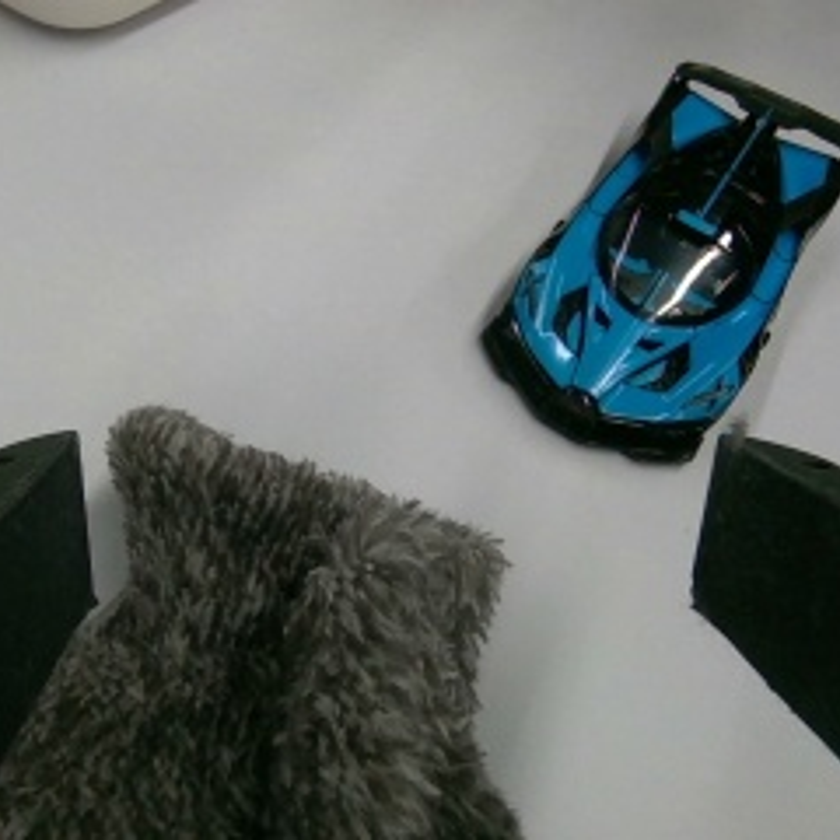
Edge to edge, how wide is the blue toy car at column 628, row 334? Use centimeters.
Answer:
6.3
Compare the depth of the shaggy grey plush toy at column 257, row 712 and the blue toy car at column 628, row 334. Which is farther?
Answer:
blue toy car
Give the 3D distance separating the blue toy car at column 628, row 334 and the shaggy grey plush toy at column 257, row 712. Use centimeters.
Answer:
14.5
